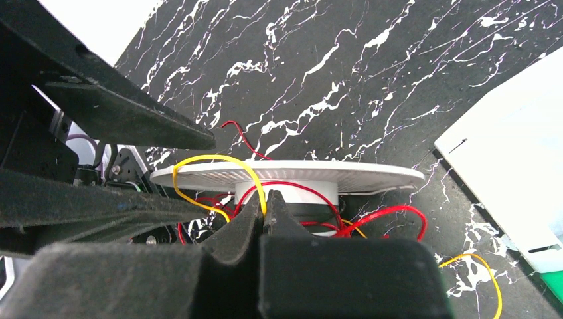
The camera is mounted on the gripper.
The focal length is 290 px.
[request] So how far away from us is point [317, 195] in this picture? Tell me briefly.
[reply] Close to 181 mm.
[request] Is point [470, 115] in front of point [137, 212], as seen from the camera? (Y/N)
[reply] N
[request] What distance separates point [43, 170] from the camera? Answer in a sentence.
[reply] It's about 143 mm away.
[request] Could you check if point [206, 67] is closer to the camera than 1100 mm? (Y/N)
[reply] Y
